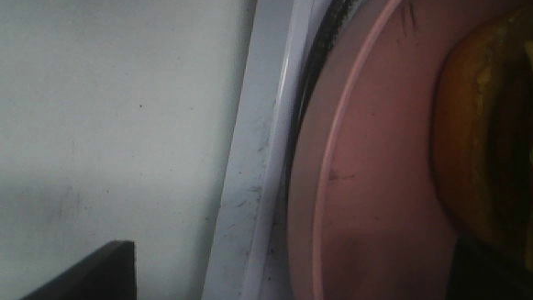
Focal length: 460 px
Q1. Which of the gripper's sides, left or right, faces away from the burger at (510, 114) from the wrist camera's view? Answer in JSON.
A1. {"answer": "left"}

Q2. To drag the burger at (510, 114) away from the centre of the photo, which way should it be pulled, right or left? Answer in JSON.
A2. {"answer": "right"}

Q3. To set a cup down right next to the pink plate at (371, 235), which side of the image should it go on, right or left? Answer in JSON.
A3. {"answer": "right"}

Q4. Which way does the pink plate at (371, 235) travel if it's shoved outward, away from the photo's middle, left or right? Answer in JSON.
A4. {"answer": "right"}

